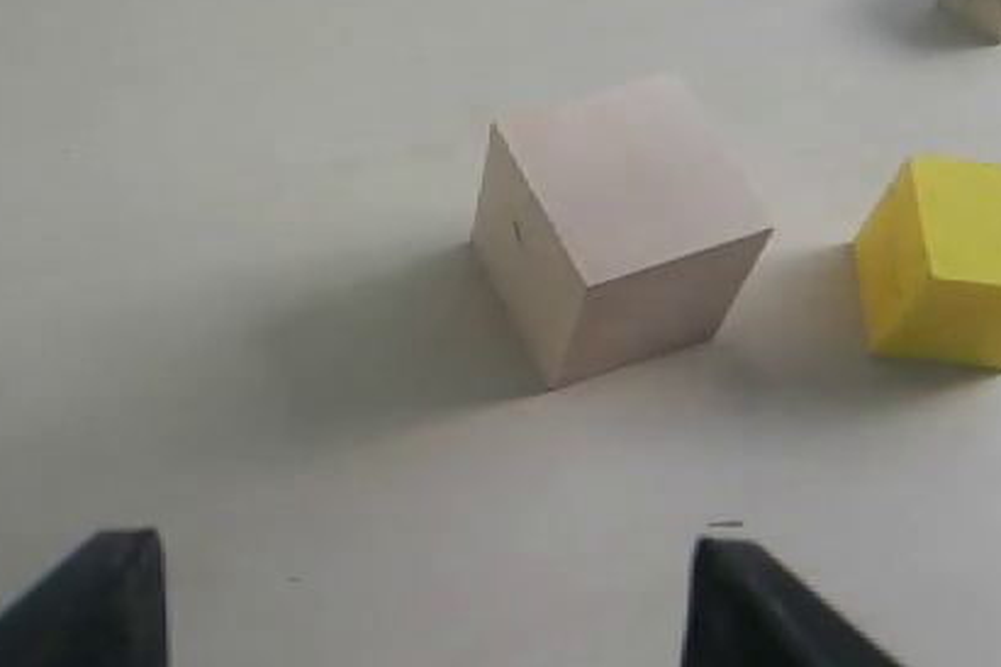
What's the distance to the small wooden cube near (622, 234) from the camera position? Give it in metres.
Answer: 0.426 meters.
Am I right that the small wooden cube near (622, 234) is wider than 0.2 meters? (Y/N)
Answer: N.
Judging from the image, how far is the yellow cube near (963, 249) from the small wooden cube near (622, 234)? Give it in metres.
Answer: 0.137 meters.
